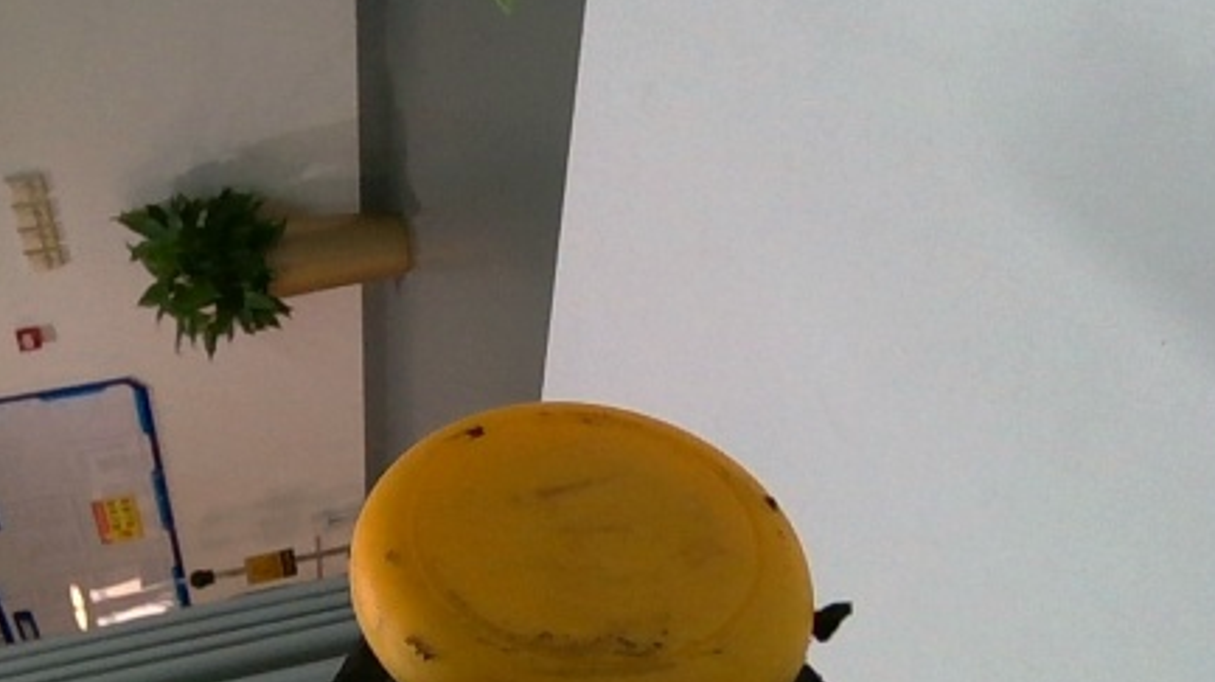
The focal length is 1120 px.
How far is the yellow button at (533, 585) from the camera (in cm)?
8.3
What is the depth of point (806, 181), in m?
0.325
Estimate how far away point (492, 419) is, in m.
0.092
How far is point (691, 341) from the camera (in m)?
0.415
